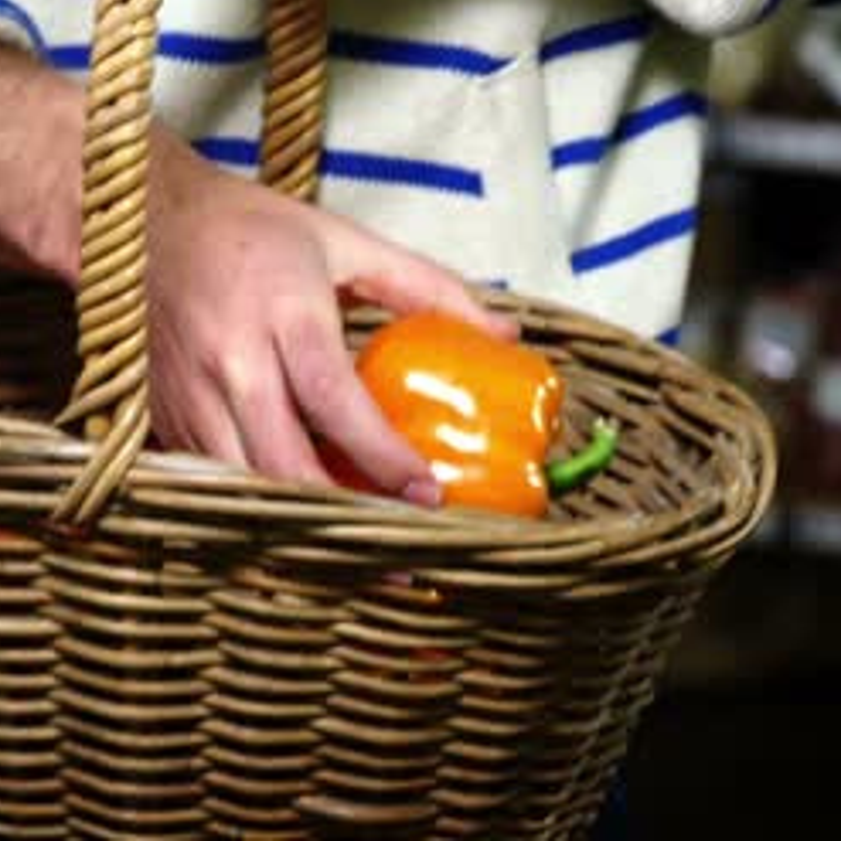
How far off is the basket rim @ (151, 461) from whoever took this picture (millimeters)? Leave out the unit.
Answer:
1189
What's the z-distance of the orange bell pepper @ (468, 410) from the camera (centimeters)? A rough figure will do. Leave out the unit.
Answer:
135
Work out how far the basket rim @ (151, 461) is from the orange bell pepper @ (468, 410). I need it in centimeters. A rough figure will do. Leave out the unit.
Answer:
19
